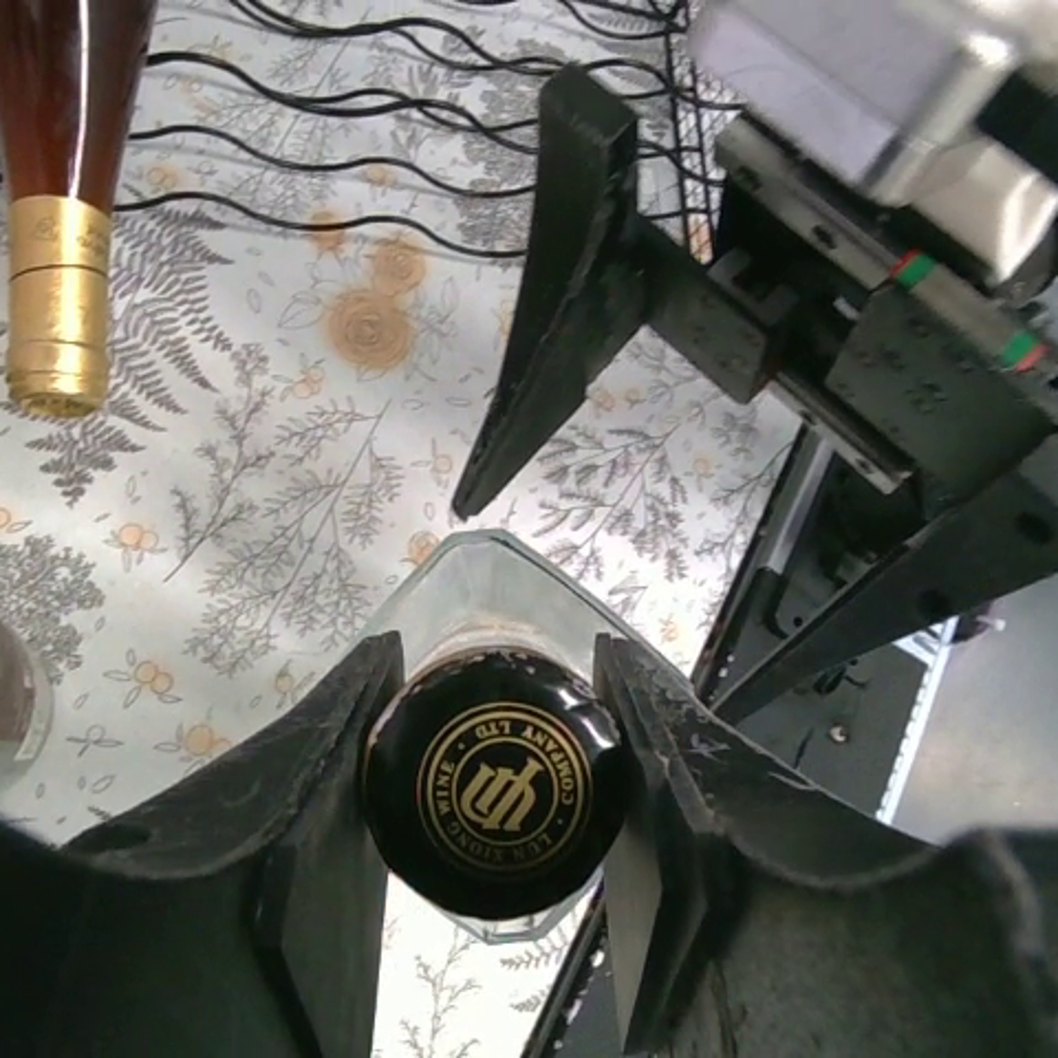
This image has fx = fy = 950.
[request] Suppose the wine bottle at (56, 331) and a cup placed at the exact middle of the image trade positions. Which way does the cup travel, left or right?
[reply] Left
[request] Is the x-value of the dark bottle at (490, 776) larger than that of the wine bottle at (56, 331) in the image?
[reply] Yes
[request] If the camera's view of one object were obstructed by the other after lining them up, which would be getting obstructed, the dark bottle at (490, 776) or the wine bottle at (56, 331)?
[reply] The wine bottle
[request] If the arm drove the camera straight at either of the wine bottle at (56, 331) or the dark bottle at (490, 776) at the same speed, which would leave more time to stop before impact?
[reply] The wine bottle
